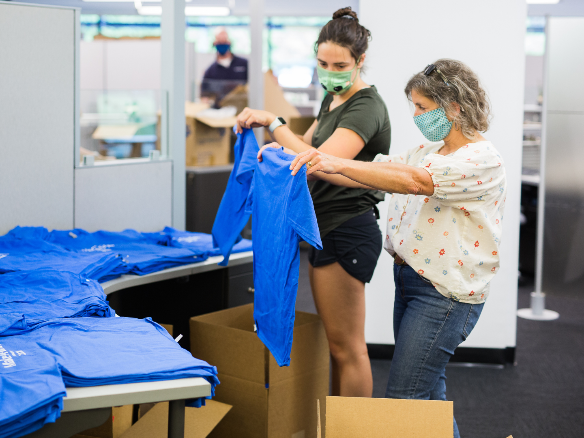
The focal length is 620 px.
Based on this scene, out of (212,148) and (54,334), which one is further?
(212,148)

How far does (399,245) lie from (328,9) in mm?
9109

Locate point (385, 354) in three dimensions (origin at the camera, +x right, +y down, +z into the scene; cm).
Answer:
(48, 70, 325)

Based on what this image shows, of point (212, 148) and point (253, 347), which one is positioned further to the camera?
point (212, 148)

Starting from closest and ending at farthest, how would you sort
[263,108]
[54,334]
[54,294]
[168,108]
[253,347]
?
1. [54,334]
2. [54,294]
3. [253,347]
4. [168,108]
5. [263,108]

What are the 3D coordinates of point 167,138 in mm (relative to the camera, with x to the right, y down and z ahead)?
(-558, -359, 2774)

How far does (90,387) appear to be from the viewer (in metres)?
1.11

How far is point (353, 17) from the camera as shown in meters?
1.82

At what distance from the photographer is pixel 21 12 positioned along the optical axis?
7.05 feet

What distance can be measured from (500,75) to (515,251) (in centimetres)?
84

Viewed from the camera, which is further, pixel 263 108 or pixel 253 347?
pixel 263 108

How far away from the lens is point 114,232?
7.58 ft

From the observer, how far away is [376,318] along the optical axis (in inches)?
126

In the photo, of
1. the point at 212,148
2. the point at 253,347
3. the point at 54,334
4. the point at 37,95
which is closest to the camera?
the point at 54,334

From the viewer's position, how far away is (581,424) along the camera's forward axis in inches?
101

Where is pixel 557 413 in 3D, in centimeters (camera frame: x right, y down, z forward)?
(110, 81, 267)

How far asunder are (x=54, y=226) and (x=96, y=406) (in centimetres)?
139

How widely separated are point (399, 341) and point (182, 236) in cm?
114

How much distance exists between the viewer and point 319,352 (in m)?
2.02

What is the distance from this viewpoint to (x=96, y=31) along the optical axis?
1060 centimetres

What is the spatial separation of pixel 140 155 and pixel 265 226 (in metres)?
1.45

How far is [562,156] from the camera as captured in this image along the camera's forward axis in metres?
4.17

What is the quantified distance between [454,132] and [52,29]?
153 centimetres
